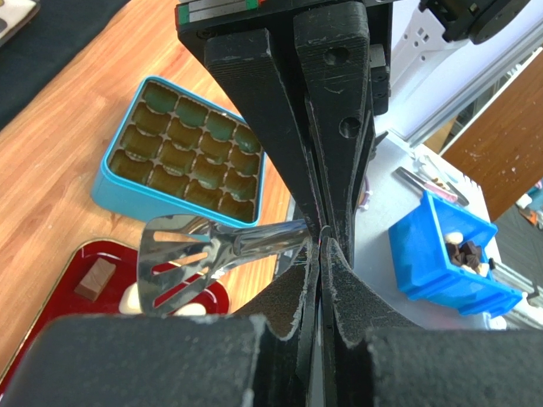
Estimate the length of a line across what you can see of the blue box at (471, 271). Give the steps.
Real size ≈ 25.0 cm
Endpoints: (389, 229), (522, 297)
Apparent size = √((522 - 389)² + (297 - 229)²) = 149 px
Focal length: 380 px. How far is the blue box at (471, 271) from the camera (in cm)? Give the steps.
Depth = focal length × real size / apparent size = 380 × 25.0 / 149 = 63.8 cm
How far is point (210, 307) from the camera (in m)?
0.428
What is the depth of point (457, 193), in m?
0.970
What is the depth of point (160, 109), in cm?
49.2
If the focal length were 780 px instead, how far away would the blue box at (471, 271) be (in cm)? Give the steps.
Depth = focal length × real size / apparent size = 780 × 25.0 / 149 = 130.9 cm
